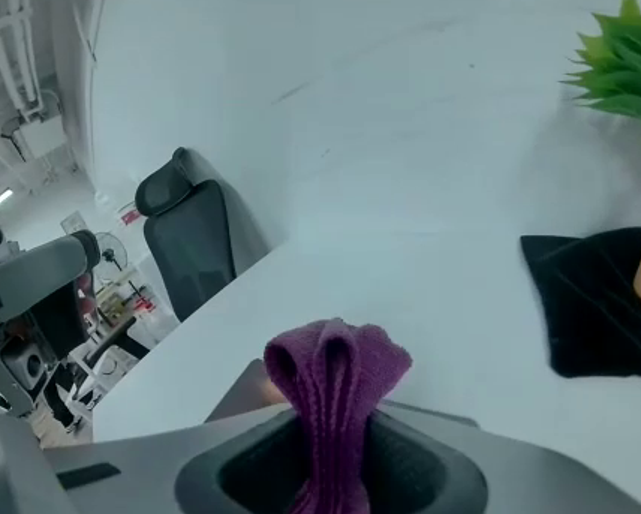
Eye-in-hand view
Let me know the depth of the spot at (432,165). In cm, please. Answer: 31.8 cm
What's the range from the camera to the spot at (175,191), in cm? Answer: 73.0 cm
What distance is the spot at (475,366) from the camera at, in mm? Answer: 150 mm
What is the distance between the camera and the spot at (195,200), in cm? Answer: 71.0 cm
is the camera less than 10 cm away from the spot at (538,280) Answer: No
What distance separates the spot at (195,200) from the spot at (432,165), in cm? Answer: 70.2 cm
